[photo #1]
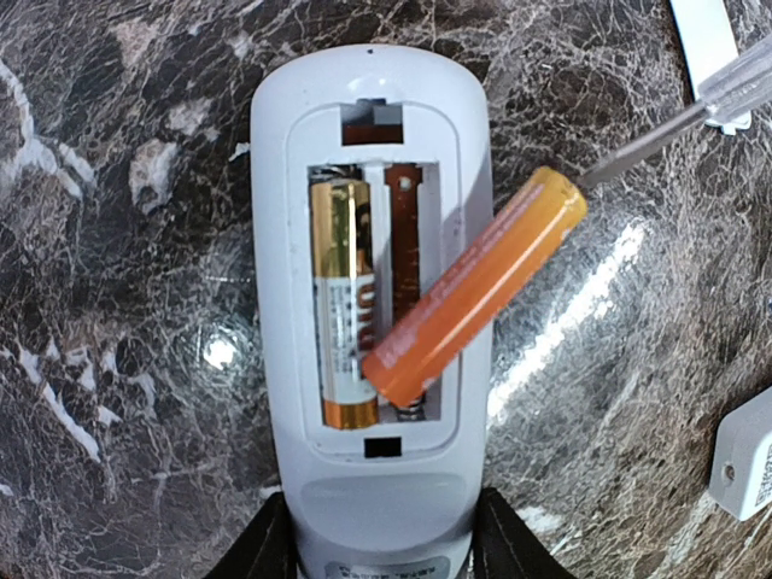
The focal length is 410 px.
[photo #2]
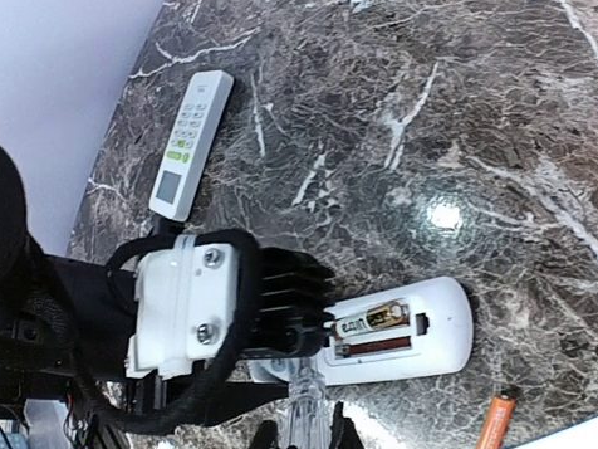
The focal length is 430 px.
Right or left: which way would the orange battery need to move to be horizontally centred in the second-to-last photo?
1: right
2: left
2
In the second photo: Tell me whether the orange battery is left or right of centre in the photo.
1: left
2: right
2
